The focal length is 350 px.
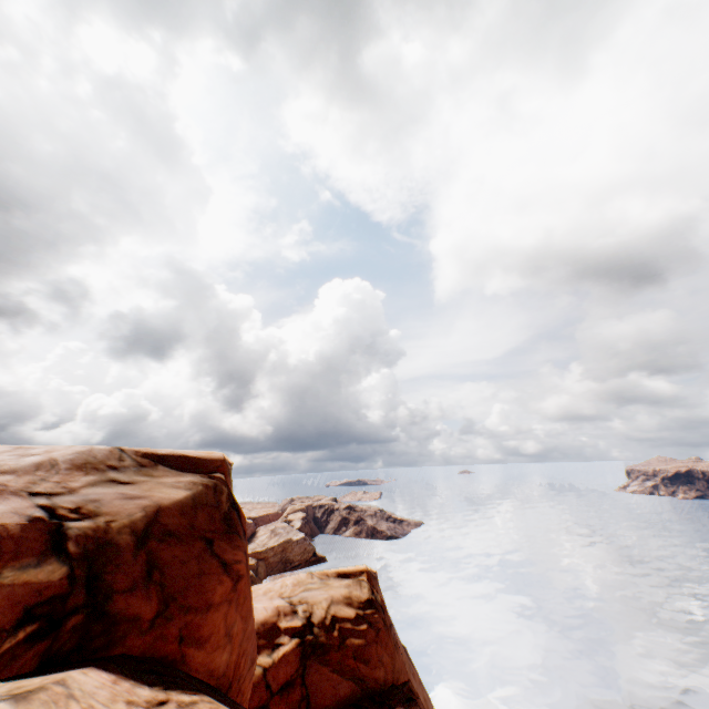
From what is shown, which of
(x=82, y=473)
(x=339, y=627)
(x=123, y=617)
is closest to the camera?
(x=123, y=617)

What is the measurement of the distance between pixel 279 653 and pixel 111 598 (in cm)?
1544

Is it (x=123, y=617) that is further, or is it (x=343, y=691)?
(x=343, y=691)

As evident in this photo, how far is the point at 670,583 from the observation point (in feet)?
224

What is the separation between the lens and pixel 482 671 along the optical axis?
45.1 meters

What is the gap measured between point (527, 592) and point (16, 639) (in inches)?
3329

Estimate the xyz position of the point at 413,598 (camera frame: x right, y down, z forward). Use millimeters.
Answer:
(11337, 46727, 67812)

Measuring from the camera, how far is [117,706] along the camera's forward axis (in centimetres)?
467

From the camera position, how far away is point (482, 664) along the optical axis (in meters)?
46.7

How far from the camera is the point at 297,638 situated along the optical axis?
18.6 m

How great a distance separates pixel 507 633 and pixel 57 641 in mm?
67691

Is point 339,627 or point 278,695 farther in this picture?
point 339,627

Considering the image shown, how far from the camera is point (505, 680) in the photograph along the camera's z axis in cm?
4325

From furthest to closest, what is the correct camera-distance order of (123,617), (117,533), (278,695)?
(278,695)
(117,533)
(123,617)

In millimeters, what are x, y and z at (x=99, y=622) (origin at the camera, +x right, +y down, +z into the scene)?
(-4142, 4339, 5750)

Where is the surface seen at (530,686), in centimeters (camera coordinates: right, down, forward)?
(2083, 3937, 4206)

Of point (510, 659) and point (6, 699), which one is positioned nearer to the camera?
point (6, 699)

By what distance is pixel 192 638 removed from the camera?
280 inches

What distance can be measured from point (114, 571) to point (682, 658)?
230ft

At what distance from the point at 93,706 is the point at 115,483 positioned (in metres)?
4.94

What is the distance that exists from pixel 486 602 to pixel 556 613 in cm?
1124

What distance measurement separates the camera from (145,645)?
6332 mm

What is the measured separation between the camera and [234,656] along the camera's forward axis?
322 inches
